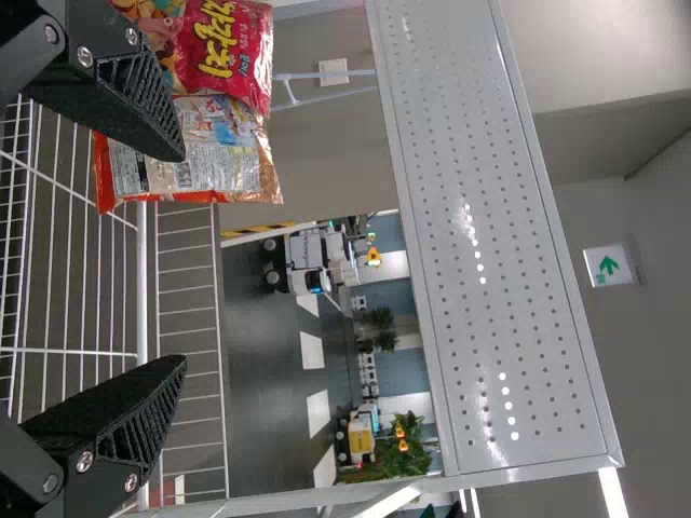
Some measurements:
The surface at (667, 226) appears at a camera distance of 211.5cm.
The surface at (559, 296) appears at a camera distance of 50.3cm.
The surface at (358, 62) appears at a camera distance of 176.9cm.
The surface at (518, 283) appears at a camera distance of 50.9cm.
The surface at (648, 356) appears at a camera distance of 223.7cm.
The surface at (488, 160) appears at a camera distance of 55.6cm.
